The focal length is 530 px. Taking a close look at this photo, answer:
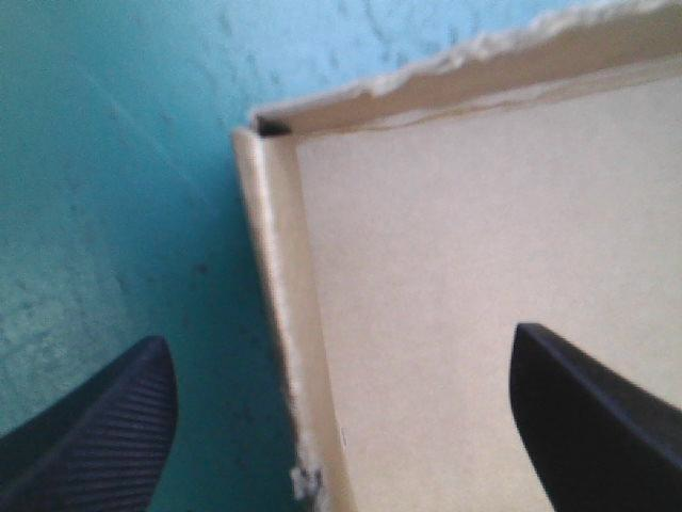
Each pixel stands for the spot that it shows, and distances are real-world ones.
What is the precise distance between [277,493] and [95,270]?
4.34 inches

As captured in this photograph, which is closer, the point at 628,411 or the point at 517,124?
the point at 628,411

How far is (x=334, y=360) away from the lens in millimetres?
198

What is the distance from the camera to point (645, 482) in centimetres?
7.2

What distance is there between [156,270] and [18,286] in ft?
0.151

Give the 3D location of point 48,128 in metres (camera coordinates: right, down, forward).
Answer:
(-0.096, -0.034, 0.177)

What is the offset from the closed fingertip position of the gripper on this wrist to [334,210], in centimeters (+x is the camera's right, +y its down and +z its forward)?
(-0.3, -3.8, 7.0)

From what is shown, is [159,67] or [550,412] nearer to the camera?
[550,412]

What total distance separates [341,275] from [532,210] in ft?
0.247

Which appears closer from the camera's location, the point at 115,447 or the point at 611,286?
the point at 115,447

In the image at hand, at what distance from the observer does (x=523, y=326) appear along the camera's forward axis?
11.5cm

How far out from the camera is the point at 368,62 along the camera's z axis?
0.613ft

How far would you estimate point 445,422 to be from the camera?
8.16 inches

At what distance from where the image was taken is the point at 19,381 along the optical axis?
19.0 cm

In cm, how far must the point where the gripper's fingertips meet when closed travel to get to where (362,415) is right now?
9.2

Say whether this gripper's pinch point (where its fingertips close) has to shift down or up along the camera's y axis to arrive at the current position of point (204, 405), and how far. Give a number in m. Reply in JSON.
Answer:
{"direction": "down", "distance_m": 0.035}

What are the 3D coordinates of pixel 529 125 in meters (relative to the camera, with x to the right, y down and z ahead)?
(0.070, -0.038, 0.193)

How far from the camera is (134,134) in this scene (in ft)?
0.594

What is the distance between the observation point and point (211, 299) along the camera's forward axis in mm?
193

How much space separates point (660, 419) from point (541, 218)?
0.421 ft

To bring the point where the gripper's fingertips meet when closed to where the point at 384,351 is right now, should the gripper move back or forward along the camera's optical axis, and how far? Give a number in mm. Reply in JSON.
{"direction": "forward", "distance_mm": 80}

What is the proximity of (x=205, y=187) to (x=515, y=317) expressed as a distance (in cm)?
12.6

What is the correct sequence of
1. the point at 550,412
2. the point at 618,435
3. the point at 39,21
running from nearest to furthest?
the point at 618,435 → the point at 550,412 → the point at 39,21

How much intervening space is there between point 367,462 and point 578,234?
0.392 feet

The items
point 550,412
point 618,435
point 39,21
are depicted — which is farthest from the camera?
point 39,21

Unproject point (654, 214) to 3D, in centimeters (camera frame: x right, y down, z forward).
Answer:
(12.1, -0.6, 20.3)

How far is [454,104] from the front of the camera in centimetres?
18.5
